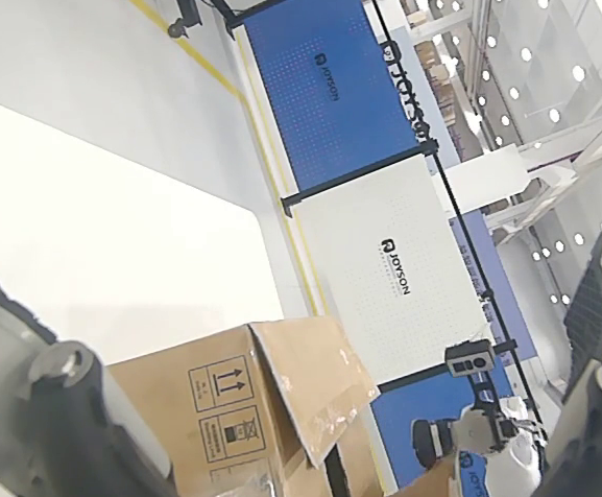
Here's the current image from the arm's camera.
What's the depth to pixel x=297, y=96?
350 cm
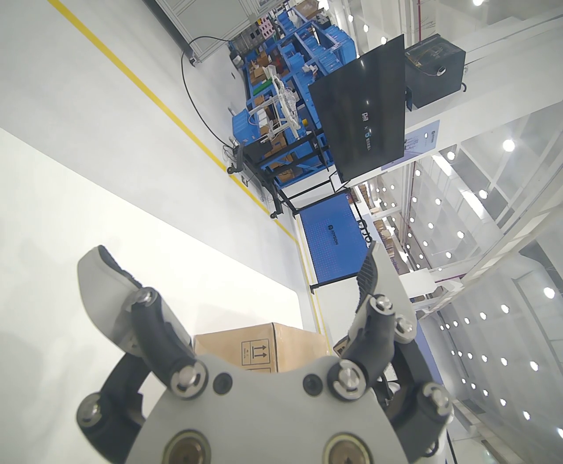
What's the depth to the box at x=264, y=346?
29 cm
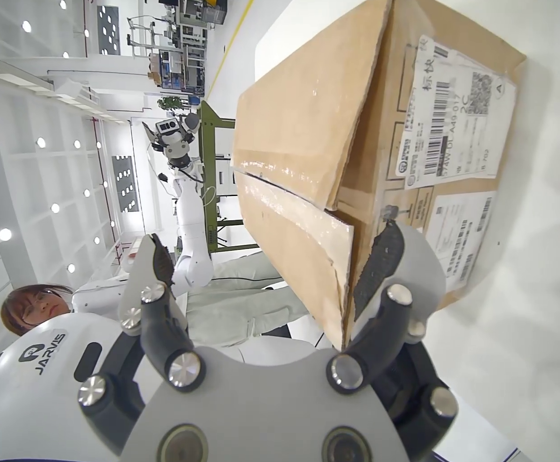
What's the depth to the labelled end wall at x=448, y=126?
13 cm
